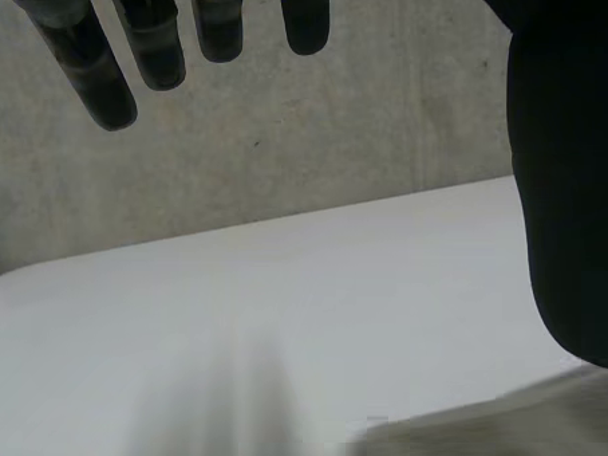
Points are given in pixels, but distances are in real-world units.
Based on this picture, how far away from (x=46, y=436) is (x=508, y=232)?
16.92 inches

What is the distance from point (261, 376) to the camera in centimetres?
34.4

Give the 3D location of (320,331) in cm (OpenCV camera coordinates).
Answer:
(1.3, 7.7, 38.5)

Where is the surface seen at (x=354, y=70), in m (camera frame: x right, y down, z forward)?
(0.063, -0.197, 0.667)

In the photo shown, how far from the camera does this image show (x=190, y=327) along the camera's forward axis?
43.2 centimetres

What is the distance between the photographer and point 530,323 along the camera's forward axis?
1.134 ft

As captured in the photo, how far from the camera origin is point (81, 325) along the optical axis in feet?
1.563

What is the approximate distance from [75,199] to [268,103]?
27.1 cm

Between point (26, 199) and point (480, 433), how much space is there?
2.015ft

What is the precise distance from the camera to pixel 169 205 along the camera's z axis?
68.9cm

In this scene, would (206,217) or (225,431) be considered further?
(206,217)

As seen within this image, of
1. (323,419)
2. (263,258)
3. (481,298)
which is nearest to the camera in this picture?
(323,419)

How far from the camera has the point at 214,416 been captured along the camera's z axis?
31.0 cm

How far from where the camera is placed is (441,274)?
447mm

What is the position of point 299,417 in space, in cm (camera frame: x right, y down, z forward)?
(-0.3, 10.8, 29.5)

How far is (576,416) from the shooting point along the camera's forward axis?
255 millimetres

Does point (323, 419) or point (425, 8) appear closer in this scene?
point (323, 419)

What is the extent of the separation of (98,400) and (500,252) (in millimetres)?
351

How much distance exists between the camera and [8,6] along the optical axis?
60.0 cm

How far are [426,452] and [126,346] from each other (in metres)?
0.262

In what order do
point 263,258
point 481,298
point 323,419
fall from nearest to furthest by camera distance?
point 323,419 → point 481,298 → point 263,258

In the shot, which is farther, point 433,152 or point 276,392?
point 433,152

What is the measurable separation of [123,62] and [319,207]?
295 millimetres
